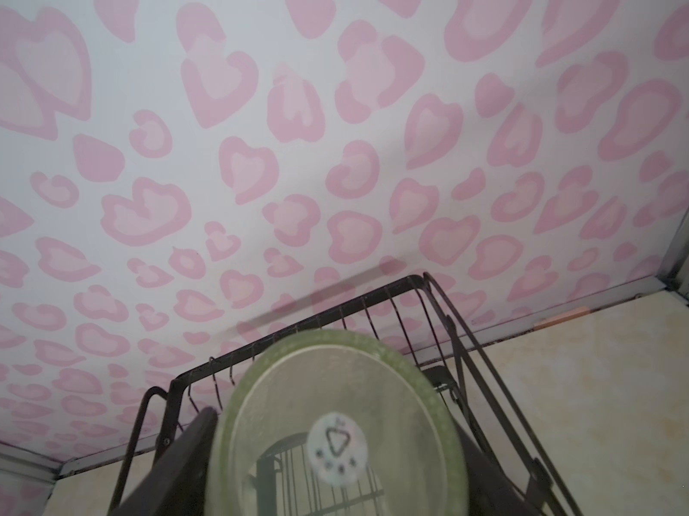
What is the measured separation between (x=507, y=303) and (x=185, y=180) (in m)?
0.468

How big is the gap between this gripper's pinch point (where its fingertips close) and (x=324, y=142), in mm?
242

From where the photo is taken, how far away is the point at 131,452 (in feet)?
0.686

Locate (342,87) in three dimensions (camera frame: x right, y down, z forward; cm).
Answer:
(-0.3, -14.0, 25.3)

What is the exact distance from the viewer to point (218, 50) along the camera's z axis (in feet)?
0.733

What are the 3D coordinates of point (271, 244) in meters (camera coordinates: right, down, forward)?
(-0.088, -0.014, 0.338)

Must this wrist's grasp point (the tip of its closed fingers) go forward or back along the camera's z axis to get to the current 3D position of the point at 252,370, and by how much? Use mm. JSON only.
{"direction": "back", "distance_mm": 23}

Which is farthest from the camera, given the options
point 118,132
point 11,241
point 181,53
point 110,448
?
point 110,448

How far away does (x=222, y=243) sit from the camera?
1.071 ft

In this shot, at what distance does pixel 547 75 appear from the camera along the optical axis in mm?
274

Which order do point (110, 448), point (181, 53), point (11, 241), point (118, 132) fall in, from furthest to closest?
1. point (110, 448)
2. point (11, 241)
3. point (118, 132)
4. point (181, 53)

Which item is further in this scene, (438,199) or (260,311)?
(260,311)

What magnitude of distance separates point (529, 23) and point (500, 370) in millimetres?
380

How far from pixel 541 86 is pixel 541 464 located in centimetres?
28.4

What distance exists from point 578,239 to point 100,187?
0.565 meters

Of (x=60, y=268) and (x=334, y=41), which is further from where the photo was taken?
(x=60, y=268)

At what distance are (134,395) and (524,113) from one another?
67.2 centimetres

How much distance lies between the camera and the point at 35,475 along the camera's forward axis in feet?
1.782

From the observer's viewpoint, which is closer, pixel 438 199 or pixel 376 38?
pixel 376 38

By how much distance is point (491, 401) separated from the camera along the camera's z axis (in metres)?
0.193

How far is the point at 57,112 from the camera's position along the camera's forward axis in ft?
0.746

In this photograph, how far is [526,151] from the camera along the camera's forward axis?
316 mm

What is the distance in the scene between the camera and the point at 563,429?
1.207 feet

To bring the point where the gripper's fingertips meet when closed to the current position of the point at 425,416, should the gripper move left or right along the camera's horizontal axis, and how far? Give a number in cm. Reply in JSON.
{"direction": "right", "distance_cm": 3.0}

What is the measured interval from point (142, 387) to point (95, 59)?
46.4 cm

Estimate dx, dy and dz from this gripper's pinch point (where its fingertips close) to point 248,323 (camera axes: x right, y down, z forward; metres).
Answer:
(-0.132, 0.039, 0.317)

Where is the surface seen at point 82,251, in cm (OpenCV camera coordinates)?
(-30.0, -0.7, 30.4)
